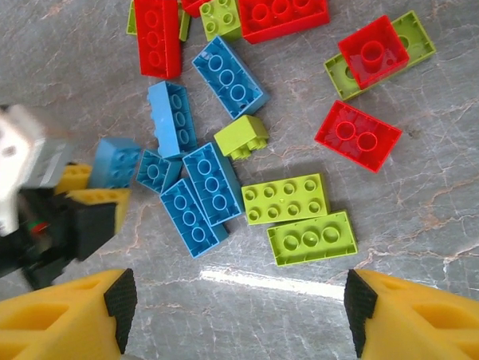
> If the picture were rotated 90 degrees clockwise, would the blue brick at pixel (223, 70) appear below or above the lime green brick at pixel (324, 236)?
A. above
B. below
A
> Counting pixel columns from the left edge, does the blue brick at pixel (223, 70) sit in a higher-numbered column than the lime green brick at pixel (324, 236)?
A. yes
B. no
B
